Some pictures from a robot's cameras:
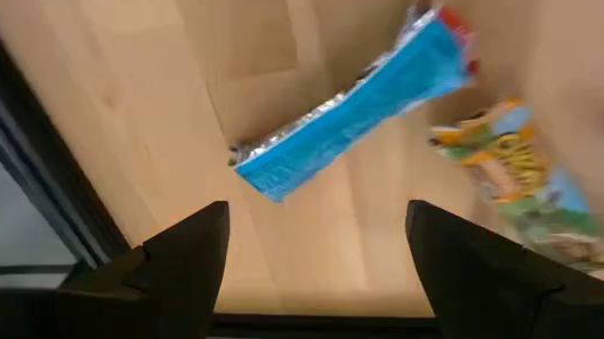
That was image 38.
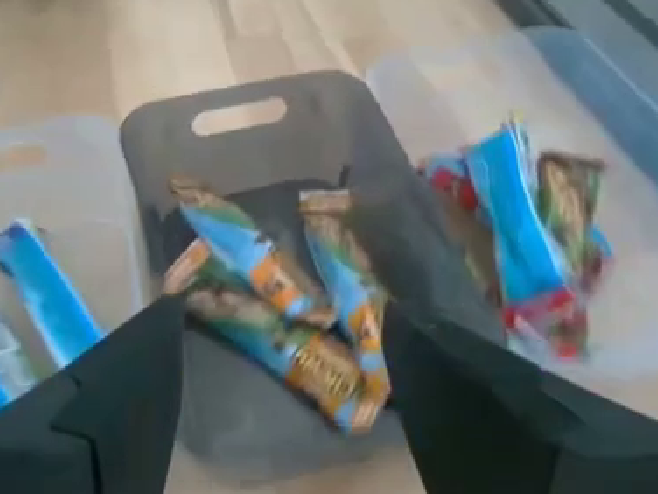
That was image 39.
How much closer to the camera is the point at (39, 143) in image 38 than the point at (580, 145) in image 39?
0.231 m
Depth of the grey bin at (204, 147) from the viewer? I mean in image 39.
approximately 0.332 m
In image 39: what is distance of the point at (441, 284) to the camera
approximately 0.292 m
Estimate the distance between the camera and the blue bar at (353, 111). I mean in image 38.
approximately 0.144 m
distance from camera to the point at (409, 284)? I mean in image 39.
approximately 0.322 m
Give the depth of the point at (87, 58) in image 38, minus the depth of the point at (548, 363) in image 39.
-0.125 m
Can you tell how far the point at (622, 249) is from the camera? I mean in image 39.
approximately 0.379 m
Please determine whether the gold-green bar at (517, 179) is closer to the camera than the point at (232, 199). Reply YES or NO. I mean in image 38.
YES
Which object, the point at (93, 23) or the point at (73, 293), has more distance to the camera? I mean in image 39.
the point at (93, 23)
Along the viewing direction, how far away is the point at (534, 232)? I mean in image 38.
approximately 0.185 m
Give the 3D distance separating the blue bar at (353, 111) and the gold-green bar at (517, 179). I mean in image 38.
approximately 0.084 m
